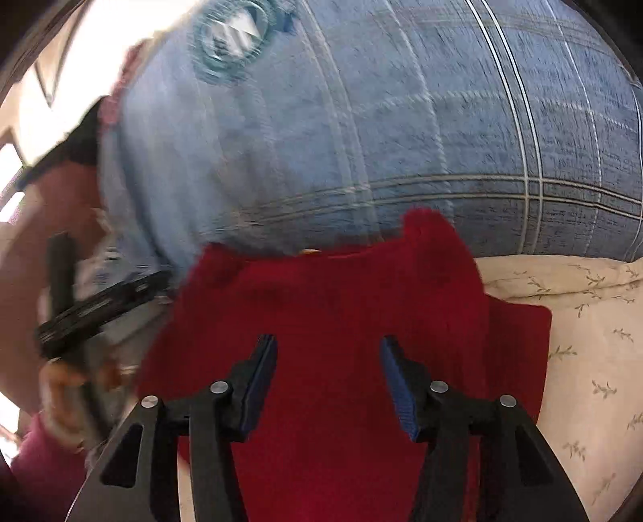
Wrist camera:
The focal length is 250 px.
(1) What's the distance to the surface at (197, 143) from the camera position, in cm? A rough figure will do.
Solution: 25 cm
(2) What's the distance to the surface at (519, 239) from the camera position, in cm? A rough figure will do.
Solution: 17 cm
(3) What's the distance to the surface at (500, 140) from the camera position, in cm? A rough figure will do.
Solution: 13 cm
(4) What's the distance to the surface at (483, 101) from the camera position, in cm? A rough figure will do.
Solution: 12 cm
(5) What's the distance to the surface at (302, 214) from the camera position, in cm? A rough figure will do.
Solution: 24 cm
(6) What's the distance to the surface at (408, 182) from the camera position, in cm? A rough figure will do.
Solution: 18 cm
